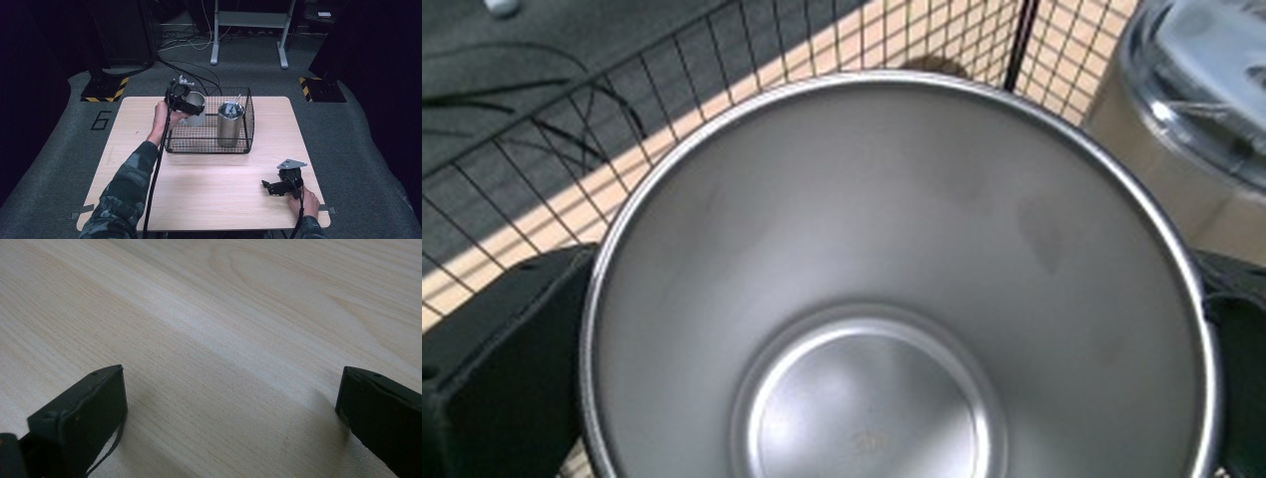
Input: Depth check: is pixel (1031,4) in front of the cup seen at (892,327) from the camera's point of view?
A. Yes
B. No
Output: B
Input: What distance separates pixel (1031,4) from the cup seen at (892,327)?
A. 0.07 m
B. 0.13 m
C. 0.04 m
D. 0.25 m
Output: D
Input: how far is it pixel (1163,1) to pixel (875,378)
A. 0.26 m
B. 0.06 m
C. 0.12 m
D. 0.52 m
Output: C
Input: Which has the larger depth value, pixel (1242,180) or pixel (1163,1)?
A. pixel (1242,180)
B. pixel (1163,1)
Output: B
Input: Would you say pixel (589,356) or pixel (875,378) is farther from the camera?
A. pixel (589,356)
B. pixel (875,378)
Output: B
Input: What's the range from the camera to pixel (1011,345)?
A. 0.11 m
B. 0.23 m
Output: A
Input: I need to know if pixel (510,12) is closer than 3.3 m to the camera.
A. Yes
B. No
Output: A
